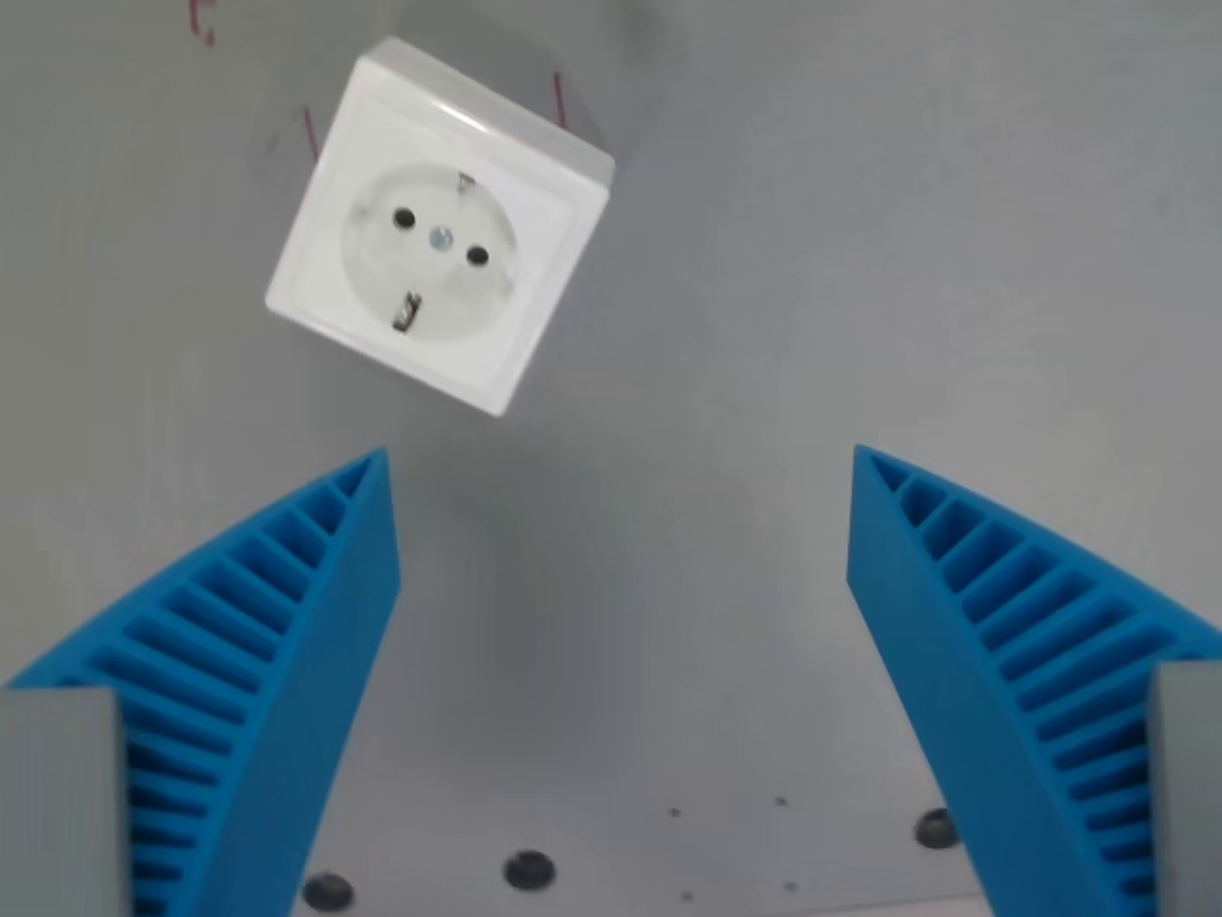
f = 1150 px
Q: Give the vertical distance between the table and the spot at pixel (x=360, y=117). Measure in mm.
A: Approximately 49 millimetres
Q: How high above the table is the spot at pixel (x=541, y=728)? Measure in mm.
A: Approximately 0 millimetres
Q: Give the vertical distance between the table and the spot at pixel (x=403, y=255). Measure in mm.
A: Approximately 33 millimetres
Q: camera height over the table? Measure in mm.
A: Approximately 306 millimetres
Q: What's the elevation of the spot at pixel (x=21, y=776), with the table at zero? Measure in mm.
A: Approximately 233 millimetres
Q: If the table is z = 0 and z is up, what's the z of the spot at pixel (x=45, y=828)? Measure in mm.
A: Approximately 236 millimetres
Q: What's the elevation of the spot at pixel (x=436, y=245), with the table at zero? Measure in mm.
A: Approximately 32 millimetres
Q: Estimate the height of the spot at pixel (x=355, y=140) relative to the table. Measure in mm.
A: Approximately 49 millimetres
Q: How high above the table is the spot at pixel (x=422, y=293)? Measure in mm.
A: Approximately 35 millimetres
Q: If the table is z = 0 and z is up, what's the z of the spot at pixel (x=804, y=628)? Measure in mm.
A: Approximately 0 millimetres
